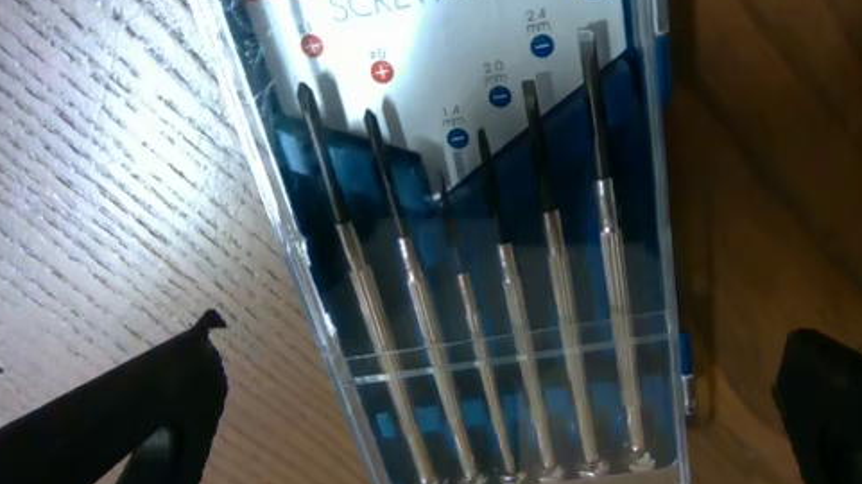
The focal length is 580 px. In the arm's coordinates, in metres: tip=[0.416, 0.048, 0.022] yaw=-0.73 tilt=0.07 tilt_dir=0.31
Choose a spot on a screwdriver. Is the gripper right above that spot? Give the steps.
Screwdriver: at (370, 303)
Where the gripper would land: (489, 271)
Gap right in the image ≈ -0.025 m
Gap up in the image ≈ -0.006 m
Image right, in the arm's axes = (cos(yaw), sin(yaw)) = (cos(-0.73), sin(-0.73)) = (0.745, -0.667)
Image up, in the arm's axes = (-sin(yaw), cos(yaw)) = (0.667, 0.745)
Move = gap right × image right + gap up × image up = -0.025 × (0.745, -0.667) + (-0.006) × (0.667, 0.745) = (-0.023, 0.012) m
Goal = tip + move = (0.416, 0.048) + (-0.023, 0.012) = (0.393, 0.060) m
Distance to move = √((-0.023)² + 0.012²) = 0.026 m
Lined up (within 0.02 m)? 0.026 ≥ 0.02, so no
